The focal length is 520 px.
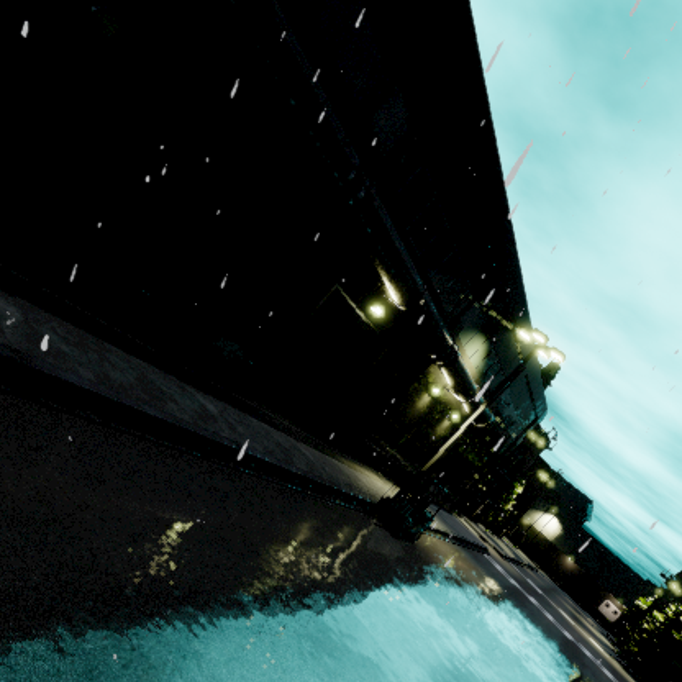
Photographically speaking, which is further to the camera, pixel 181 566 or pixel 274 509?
pixel 274 509

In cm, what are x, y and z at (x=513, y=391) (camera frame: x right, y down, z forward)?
(1082, 342, 3338)

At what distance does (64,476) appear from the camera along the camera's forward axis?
5.47 metres

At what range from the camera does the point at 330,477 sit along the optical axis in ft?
50.4

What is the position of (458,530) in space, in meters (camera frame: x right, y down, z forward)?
(7.48, 12.38, 32.95)

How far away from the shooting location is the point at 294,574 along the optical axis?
787 cm

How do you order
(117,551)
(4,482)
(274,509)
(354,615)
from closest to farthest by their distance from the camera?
(4,482) < (117,551) < (354,615) < (274,509)

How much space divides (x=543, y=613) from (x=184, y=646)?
112 ft

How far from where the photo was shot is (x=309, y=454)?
15.9m

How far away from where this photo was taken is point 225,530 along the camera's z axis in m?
7.36

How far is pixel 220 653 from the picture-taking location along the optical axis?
4.84 m

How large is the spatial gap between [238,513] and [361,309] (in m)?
10.3

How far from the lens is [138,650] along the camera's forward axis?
4.07m

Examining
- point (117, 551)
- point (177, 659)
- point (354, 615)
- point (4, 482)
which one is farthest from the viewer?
point (354, 615)

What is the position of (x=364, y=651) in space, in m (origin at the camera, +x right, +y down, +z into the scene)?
(0.35, 4.66, 7.38)

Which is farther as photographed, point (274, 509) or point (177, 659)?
point (274, 509)

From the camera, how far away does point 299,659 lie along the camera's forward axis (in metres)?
5.82

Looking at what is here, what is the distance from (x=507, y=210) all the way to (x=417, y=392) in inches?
343

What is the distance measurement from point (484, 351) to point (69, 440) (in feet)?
76.2

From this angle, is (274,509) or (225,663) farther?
(274,509)

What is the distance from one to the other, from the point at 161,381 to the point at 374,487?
40.9 ft

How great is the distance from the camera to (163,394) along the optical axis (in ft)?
32.2

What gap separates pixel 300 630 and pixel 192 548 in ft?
5.92
